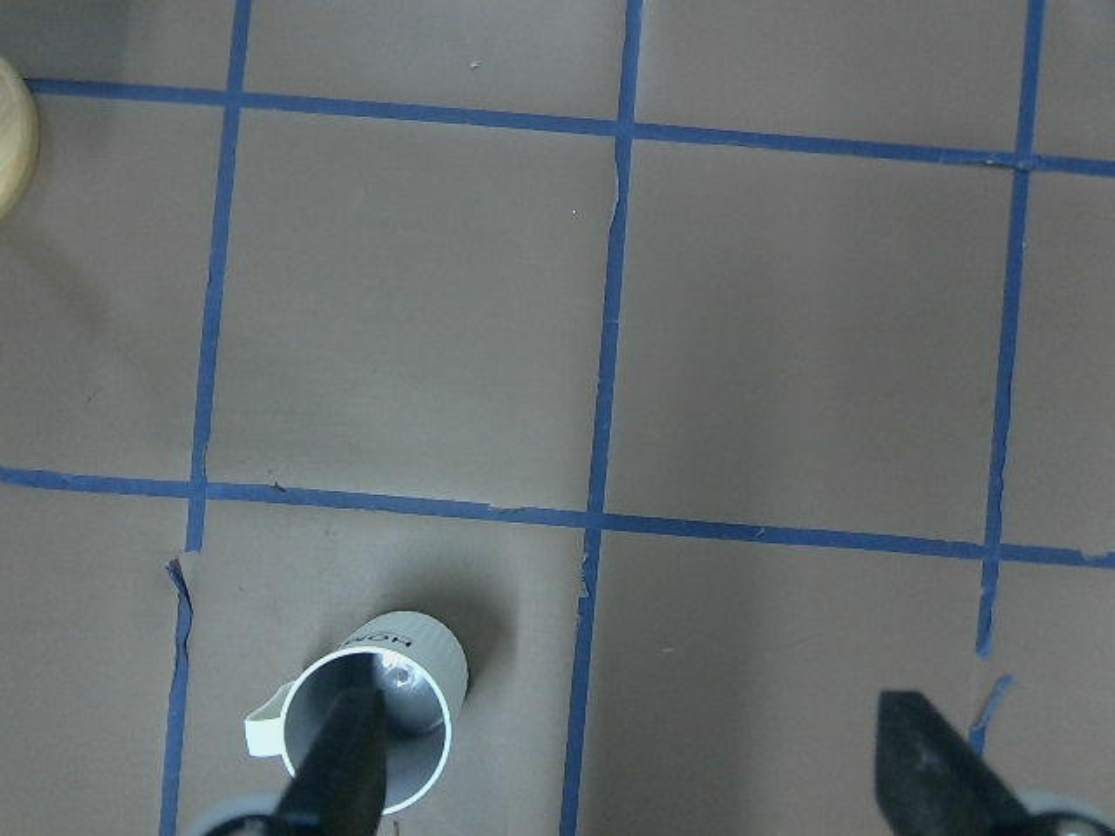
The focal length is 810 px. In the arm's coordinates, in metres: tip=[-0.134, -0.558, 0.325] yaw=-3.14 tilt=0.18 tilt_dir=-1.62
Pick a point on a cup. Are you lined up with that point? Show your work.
Cup: at (408, 653)
Spot straight below the gripper: (584, 551)
Error right in the image ≈ -0.090 m
Error up in the image ≈ -0.040 m
Image right, in the arm's axes = (cos(yaw), sin(yaw)) = (cos(-3.14), sin(-3.14)) = (-1.000, -0.002)
Image up, in the arm's axes = (-sin(yaw), cos(yaw)) = (0.002, -1.000)
Move = error right * image right + error up * image up = -0.090 * (-1.000, -0.002) + (-0.040) * (0.002, -1.000) = (0.090, 0.040) m
Target = tip + move = (-0.134, -0.558) + (0.090, 0.040) = (-0.044, -0.518) m
Length of the move = sqrt(0.090^2 + 0.040^2) = 0.098 m
Lined up (within 0.02 m)? 0.098 >= 0.02, so no
